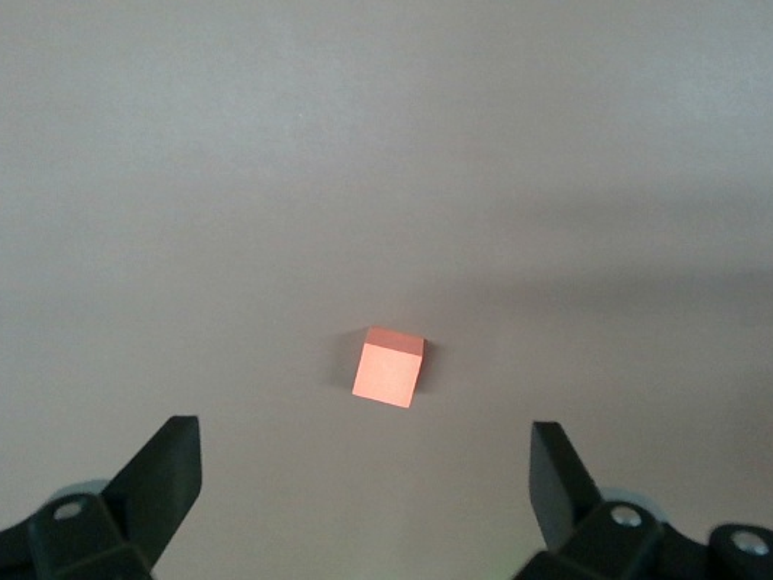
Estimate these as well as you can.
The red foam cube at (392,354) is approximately 61 millimetres in width.
